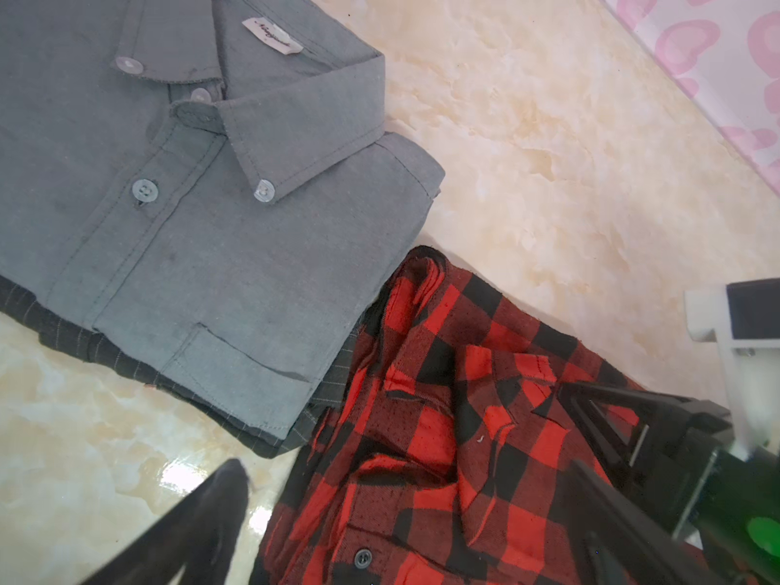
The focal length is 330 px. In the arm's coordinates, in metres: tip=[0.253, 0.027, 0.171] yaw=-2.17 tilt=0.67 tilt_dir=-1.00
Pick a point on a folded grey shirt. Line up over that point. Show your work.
Folded grey shirt: pixel (173, 203)
Spot straight below the gripper: (337, 399)
Offset right in the picture ≈ -0.099 m
Offset up in the picture ≈ 0.112 m
Picture right, in the arm's axes = (cos(yaw), sin(yaw)) = (cos(-2.17), sin(-2.17)) = (-0.564, -0.826)
Picture up, in the arm's axes = (-sin(yaw), cos(yaw)) = (0.826, -0.564)
Move = offset right × picture right + offset up × picture up = -0.099 × (-0.564, -0.826) + 0.112 × (0.826, -0.564) = (0.148, 0.019) m
New position = tip + move = (0.253, 0.027) + (0.148, 0.019) = (0.401, 0.046) m
Distance to move = √(0.148² + 0.019²) = 0.149 m
Lined up to begin with (within 0.02 m)? 0.149 ≥ 0.02, so no
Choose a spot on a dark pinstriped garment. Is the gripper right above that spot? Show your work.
Dark pinstriped garment: pixel (111, 350)
Spot straight below the gripper: (337, 399)
Offset right in the picture ≈ -0.130 m
Offset up in the picture ≈ 0.034 m
Picture right, in the arm's axes = (cos(yaw), sin(yaw)) = (cos(-2.17), sin(-2.17)) = (-0.564, -0.826)
Picture up, in the arm's axes = (-sin(yaw), cos(yaw)) = (0.826, -0.564)
Move = offset right × picture right + offset up × picture up = -0.130 × (-0.564, -0.826) + 0.034 × (0.826, -0.564) = (0.101, 0.088) m
New position = tip + move = (0.253, 0.027) + (0.101, 0.088) = (0.354, 0.115) m
Distance to move = √(0.101² + 0.088²) = 0.134 m
Lined up (within 0.02 m)? 0.134 ≥ 0.02, so no
